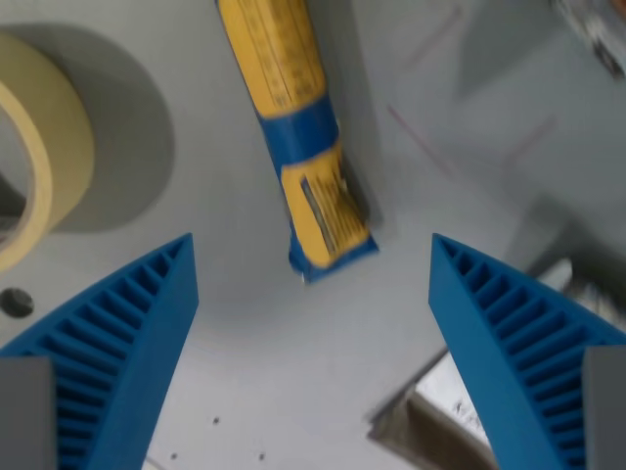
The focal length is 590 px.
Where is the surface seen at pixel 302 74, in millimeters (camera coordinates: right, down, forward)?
(-5, -65, 230)

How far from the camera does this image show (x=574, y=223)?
288 mm

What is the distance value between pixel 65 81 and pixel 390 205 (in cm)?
15.6

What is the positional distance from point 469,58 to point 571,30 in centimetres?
4.3

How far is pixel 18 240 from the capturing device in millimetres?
237

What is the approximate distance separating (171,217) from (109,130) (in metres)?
0.05

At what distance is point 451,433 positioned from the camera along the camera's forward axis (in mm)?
333

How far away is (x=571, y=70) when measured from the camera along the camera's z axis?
26.0 centimetres

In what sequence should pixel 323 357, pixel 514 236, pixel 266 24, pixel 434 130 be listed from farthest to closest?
pixel 323 357 > pixel 514 236 > pixel 434 130 > pixel 266 24

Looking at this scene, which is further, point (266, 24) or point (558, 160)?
point (558, 160)

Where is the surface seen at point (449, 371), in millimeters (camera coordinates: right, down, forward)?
(72, 70, 320)

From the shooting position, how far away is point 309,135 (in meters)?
0.24

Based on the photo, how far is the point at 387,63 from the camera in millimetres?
258

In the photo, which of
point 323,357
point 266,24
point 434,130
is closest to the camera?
point 266,24

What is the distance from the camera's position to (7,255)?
0.24m

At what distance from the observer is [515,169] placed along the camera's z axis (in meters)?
0.28

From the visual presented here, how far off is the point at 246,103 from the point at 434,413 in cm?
19.5

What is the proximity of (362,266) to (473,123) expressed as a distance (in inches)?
3.41

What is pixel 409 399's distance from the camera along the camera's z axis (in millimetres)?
327

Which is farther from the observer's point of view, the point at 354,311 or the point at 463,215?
the point at 354,311

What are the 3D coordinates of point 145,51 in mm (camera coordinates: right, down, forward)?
(-74, -82, 256)

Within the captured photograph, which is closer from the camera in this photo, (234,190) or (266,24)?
(266,24)

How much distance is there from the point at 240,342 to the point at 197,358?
0.084ft
